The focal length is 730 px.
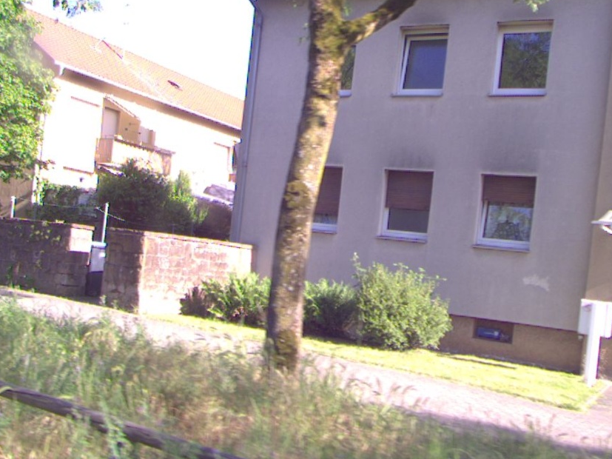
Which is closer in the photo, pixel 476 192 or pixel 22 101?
pixel 476 192

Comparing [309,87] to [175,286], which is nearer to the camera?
[309,87]

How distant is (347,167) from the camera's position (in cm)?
1503

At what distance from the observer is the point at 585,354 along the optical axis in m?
12.1

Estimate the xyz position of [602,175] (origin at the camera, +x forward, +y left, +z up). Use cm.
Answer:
(1224, -507, 88)

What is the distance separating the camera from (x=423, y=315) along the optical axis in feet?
38.7

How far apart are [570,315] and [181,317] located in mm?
6958

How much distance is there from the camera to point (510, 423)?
24.3 ft

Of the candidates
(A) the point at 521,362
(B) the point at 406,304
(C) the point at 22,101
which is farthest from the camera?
(C) the point at 22,101

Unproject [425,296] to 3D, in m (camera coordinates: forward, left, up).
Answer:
(12.34, -2.06, -1.11)

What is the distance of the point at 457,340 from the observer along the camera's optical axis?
13564 millimetres

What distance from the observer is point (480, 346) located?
525 inches

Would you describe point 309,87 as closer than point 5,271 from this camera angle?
Yes

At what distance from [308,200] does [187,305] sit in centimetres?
865

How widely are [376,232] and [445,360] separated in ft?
12.6

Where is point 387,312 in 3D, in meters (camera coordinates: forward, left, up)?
(11.58, -1.31, -1.27)

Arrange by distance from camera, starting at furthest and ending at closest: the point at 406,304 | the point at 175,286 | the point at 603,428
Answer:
the point at 175,286, the point at 406,304, the point at 603,428

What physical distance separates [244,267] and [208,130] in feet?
75.6

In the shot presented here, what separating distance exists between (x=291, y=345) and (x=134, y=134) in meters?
29.0

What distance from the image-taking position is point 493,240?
44.7 ft

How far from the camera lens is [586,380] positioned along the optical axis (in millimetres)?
10458

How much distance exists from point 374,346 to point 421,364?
183 centimetres

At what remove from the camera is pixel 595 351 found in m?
10.6
